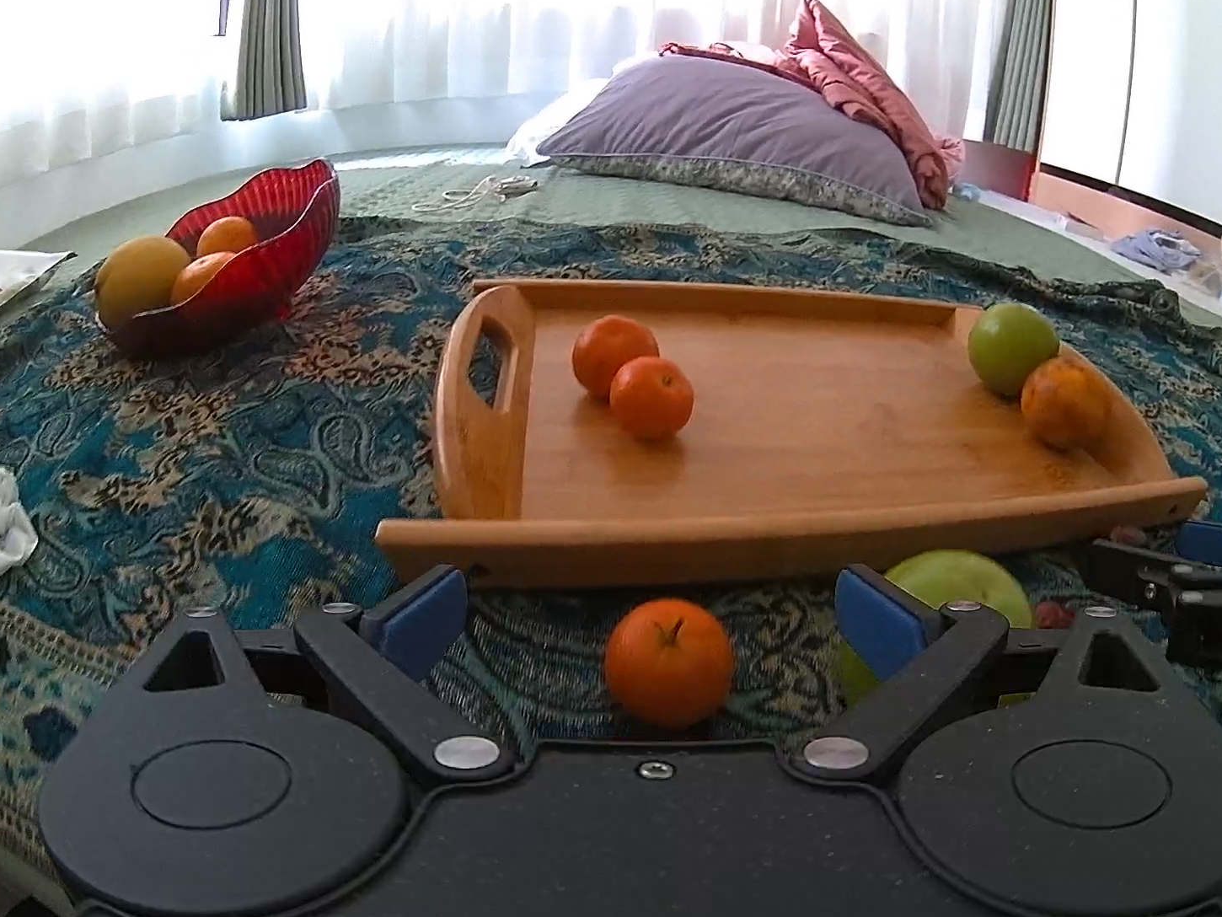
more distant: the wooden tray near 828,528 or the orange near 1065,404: orange
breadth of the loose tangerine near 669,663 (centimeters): 3.4
